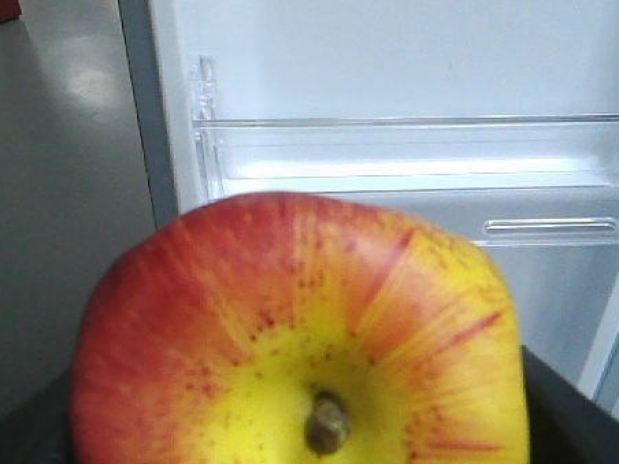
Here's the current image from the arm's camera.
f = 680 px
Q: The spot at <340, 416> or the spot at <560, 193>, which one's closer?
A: the spot at <340, 416>
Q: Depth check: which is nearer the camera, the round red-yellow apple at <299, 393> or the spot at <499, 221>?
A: The round red-yellow apple at <299, 393> is closer to the camera.
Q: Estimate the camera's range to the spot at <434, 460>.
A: Depth: 8.6 cm.
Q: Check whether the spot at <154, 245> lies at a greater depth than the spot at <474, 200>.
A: no
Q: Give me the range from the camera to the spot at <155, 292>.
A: About 9.0 cm from the camera.
